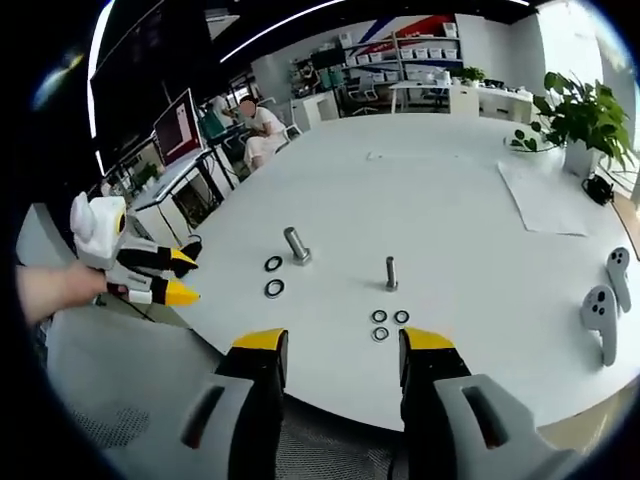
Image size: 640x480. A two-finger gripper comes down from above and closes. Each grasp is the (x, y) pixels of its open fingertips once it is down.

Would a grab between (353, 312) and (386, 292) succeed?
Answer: No

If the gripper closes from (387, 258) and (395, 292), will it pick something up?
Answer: Yes

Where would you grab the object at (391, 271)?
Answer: [[384, 283], [397, 264]]

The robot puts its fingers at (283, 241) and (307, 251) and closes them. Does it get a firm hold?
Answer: Yes

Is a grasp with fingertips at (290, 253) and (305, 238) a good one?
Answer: Yes

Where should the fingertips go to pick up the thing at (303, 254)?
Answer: [[282, 255], [309, 235]]

